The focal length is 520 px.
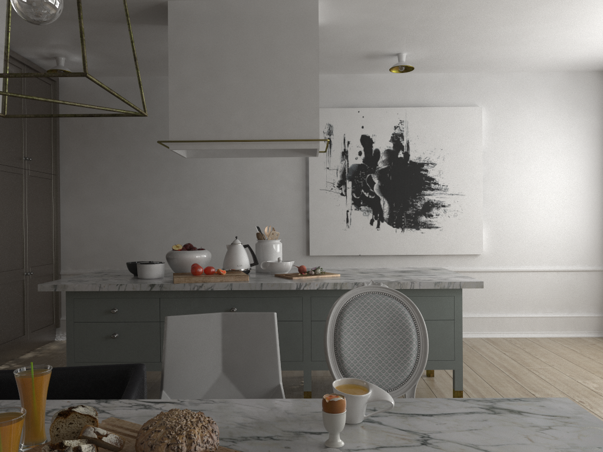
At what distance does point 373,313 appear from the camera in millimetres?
1814

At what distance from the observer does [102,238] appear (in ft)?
15.5

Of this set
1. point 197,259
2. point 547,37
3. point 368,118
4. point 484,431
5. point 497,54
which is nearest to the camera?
point 484,431

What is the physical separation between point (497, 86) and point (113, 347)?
3847 mm

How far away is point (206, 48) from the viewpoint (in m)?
3.12

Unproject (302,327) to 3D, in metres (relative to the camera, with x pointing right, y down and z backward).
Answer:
(0.01, 0.55, -2.85)

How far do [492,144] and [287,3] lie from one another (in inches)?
96.9

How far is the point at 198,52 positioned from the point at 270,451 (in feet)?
8.57

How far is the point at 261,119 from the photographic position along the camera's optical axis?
3.12 m

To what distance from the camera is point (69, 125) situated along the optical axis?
15.5 feet

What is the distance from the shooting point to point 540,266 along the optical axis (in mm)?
4688

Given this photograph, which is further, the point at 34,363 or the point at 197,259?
the point at 34,363

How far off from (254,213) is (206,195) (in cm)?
46

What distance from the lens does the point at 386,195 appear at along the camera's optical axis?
4.66 metres

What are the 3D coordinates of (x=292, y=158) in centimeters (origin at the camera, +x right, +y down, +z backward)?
(-8, -61, -471)

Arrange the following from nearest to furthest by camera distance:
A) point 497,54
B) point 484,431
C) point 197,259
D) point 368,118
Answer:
point 484,431
point 197,259
point 497,54
point 368,118

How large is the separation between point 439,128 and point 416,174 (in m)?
0.46

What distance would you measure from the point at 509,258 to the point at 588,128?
53.5 inches

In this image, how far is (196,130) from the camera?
3123 millimetres

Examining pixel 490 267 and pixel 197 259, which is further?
pixel 490 267

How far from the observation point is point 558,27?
3.61 meters

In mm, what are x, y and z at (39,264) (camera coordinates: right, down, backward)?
(-2215, 326, -4418)

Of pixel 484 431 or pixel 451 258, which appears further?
pixel 451 258
